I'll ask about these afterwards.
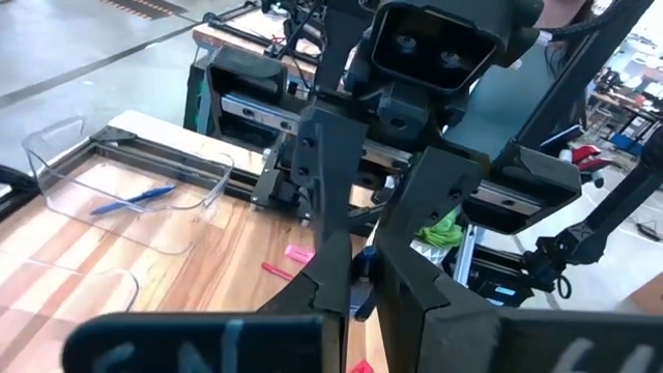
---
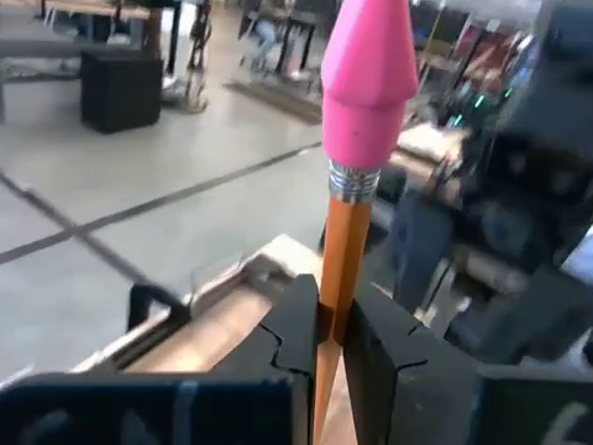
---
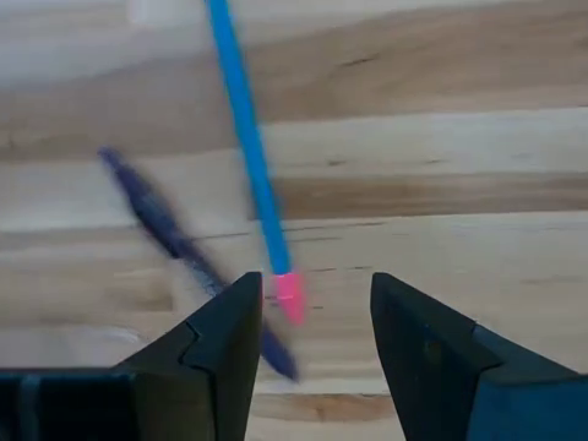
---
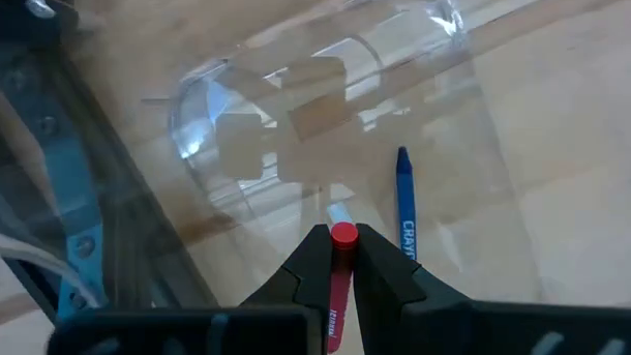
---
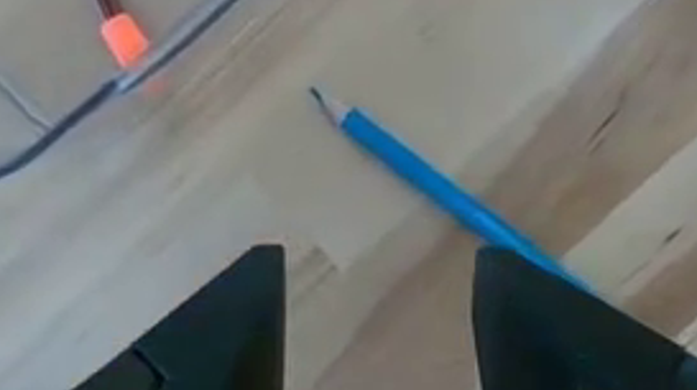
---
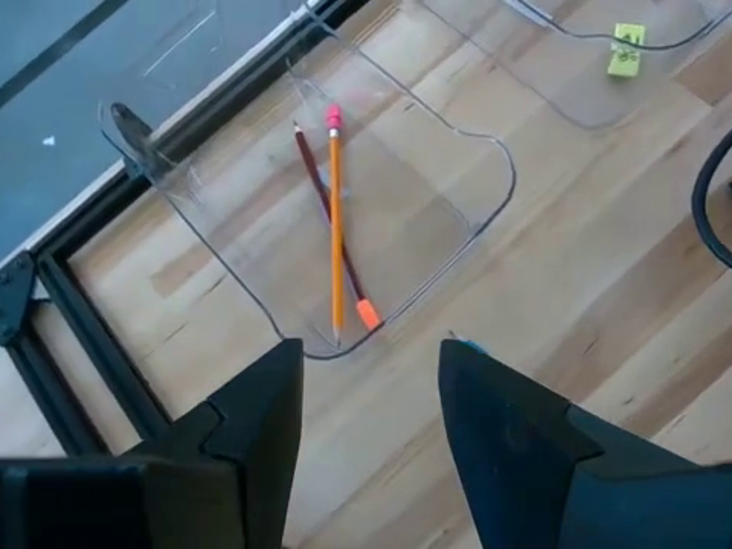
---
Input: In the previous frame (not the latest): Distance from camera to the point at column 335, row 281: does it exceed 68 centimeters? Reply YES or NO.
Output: NO
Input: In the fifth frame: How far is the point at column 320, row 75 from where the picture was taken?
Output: 27.2 centimeters
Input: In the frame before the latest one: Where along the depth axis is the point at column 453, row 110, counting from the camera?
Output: 27.4 centimeters
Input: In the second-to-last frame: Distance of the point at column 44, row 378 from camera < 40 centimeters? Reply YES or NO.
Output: YES
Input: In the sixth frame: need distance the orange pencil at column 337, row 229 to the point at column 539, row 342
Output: 17.2 centimeters
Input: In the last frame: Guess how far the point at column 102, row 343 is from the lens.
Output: 38.8 centimeters
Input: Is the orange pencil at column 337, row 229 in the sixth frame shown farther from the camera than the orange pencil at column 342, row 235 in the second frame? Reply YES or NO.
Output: YES
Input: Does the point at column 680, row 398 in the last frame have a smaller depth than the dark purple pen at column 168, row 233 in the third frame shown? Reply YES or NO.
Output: NO
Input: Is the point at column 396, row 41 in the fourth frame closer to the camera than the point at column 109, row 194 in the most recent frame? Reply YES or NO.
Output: YES
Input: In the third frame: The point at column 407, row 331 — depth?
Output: 8.2 centimeters
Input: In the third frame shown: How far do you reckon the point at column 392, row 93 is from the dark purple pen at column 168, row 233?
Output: 12.2 centimeters
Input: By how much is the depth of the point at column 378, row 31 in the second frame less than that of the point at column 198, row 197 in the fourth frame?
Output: 12.0 centimeters
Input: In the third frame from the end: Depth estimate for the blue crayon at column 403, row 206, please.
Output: 17.6 centimeters
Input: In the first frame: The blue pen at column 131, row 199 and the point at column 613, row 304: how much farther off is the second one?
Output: 201.3 centimeters
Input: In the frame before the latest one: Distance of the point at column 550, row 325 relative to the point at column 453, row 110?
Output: 19.5 centimeters
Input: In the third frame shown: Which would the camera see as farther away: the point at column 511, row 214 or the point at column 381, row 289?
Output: the point at column 511, row 214
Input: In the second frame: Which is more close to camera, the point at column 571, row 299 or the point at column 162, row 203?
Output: the point at column 571, row 299
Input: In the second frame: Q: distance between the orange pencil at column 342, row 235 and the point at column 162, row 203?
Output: 262.7 centimeters
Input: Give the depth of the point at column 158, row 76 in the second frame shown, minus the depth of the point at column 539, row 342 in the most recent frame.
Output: 300.1 centimeters
